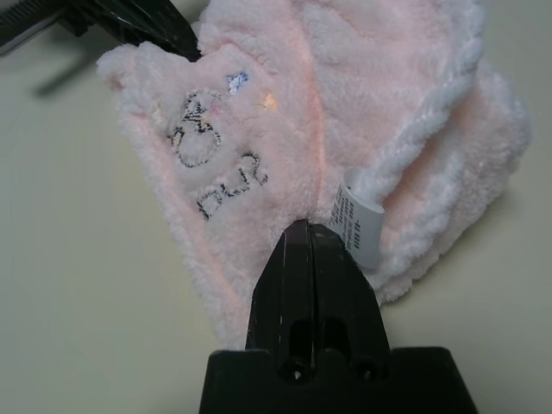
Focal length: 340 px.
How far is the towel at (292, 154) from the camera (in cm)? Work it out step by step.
Real span ≈ 12.3 cm
Edge pixels: (162, 209), (493, 70)
Span in the image = √((493 − 162)² + (209 − 70)²) = 359 px
Depth = focal length × real span / span in the image = 340 × 12.3 / 359 = 11.6 cm
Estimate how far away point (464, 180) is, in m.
0.107
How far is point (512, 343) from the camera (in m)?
0.109
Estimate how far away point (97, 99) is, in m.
0.171
